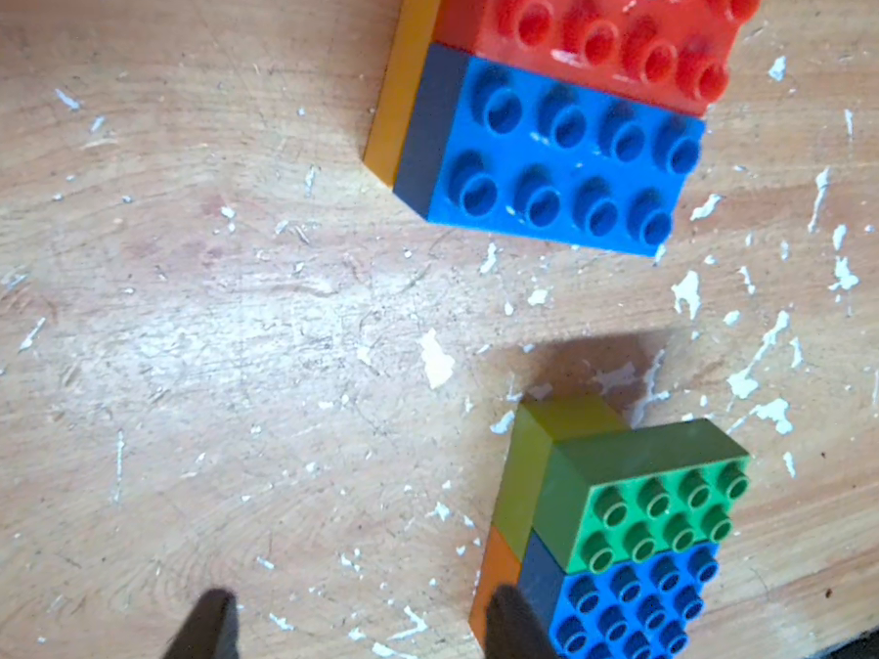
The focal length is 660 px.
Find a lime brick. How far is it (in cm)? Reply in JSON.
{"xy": [549, 421], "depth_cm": 21.3}
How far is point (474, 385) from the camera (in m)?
0.210
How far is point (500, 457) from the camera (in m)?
0.227
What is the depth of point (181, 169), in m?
0.153
